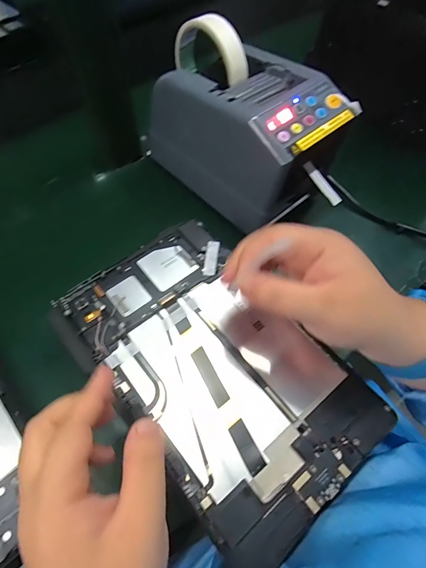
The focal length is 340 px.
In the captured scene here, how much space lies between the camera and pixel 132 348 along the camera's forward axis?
0.884 ft

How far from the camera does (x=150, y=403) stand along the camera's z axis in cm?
24.8

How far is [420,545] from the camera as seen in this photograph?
0.589ft

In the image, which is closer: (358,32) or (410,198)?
(358,32)

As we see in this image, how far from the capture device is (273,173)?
0.302 metres

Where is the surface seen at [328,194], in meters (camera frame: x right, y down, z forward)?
(0.109, -0.084, 0.323)

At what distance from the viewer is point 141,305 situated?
28.7cm

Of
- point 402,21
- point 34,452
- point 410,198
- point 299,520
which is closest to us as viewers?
point 34,452

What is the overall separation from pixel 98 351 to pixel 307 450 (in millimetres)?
167

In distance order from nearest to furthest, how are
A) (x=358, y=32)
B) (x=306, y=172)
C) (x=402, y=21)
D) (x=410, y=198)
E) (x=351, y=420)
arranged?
(x=351, y=420), (x=306, y=172), (x=402, y=21), (x=358, y=32), (x=410, y=198)

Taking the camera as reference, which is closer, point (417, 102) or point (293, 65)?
point (293, 65)

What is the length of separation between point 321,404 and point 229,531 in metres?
0.102

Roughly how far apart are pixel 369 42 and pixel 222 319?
0.438m

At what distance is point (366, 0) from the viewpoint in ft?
1.413

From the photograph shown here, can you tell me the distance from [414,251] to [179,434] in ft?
1.085

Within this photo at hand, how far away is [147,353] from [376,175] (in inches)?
18.82

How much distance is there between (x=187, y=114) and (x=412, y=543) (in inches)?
14.61

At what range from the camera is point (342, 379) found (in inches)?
10.22

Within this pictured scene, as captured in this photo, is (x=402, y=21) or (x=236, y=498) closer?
(x=236, y=498)

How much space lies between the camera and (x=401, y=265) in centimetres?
38.9

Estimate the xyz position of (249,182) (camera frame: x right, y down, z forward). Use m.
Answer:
(0.035, -0.098, 0.329)

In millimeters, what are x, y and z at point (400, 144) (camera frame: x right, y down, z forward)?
(280, -209, 513)

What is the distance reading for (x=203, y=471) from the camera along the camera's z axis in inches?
8.96
